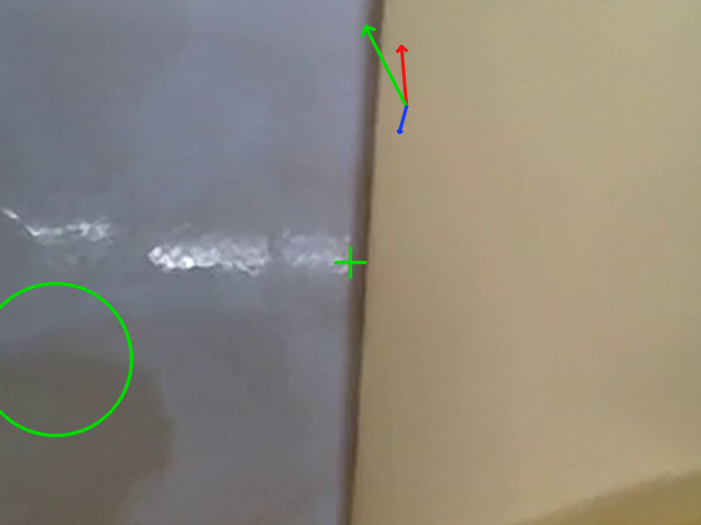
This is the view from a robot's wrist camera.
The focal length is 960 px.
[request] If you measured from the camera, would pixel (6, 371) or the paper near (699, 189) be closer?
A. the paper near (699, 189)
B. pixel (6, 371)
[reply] B
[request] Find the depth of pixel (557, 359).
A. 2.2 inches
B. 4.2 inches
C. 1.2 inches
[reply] B
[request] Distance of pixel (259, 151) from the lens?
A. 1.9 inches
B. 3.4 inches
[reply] B
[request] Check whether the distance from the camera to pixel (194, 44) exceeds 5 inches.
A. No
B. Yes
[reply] A
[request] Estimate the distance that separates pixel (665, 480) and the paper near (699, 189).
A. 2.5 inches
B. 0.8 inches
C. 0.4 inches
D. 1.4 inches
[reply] D
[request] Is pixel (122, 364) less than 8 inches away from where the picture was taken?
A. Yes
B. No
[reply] A
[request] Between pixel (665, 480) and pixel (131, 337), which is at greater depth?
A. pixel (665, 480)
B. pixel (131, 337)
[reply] A
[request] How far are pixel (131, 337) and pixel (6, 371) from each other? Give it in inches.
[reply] 0.4 inches.
